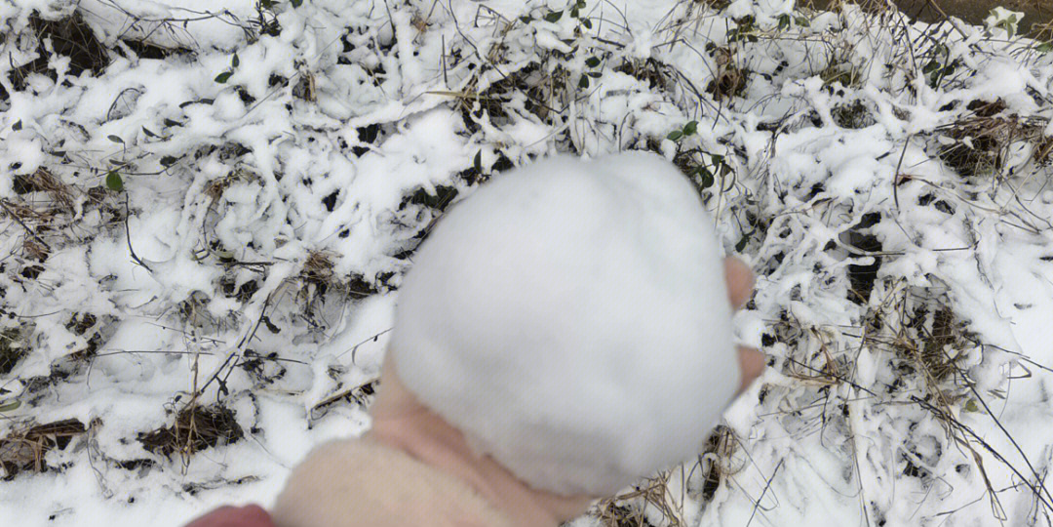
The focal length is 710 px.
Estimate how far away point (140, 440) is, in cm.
64.6
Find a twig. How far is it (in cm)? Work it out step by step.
Location: (130, 237)
Opposite edges: (124, 194), (146, 270)
Size in the image = √((146 - 124)² + (270 - 194)²) = 79 px
Actual size ≈ 7.5 cm
Distance from the camera = focal length · actual size / size in the image = 710 · 7.5 / 79 = 67.4 cm
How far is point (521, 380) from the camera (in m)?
0.38
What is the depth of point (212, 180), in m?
0.68
